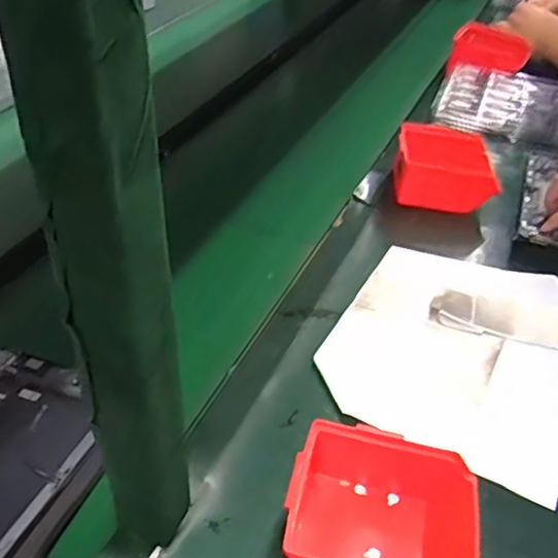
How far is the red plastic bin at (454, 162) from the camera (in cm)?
92.1
